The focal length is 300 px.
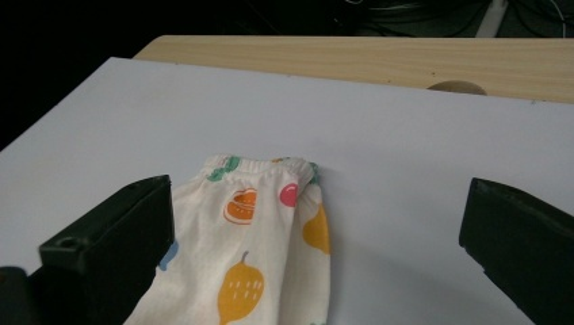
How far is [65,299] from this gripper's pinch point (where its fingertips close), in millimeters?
79

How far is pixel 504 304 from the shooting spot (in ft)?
0.432

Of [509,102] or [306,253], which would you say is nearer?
[306,253]

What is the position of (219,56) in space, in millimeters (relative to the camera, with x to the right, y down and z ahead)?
(-98, -157, 433)

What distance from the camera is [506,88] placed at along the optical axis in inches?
8.95

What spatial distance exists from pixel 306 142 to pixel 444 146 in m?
0.098

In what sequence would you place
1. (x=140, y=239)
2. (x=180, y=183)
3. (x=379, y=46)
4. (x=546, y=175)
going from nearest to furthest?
1. (x=140, y=239)
2. (x=546, y=175)
3. (x=180, y=183)
4. (x=379, y=46)

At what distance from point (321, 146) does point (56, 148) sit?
372 millimetres

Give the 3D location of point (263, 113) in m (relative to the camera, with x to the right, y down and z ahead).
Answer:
(-0.022, -0.046, 0.278)

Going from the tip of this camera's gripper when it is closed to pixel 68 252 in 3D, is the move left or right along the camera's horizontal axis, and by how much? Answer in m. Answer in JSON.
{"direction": "left", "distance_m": 0.048}

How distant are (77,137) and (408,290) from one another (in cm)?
42.6

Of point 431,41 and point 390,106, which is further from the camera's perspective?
point 431,41

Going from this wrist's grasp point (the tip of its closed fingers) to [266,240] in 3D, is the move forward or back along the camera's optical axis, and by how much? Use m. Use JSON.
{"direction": "forward", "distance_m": 0.055}

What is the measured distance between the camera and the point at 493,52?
254mm

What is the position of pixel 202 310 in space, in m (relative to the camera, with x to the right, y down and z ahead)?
(-0.051, 0.090, 0.178)

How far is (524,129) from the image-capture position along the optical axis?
0.178 m

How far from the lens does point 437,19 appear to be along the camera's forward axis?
1.316 metres

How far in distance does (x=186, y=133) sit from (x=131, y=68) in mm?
246

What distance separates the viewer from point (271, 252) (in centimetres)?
16.3

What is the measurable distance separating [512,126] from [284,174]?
14.5 cm

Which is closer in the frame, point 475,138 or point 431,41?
point 475,138

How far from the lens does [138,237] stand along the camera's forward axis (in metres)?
0.069

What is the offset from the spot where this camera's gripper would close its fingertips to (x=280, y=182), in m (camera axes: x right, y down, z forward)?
(-0.012, 0.006, 0.069)

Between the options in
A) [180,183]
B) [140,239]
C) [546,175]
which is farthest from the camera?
[180,183]

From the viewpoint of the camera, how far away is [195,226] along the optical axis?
0.646 ft

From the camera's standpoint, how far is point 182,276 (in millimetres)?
194

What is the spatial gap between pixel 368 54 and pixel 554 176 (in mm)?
207
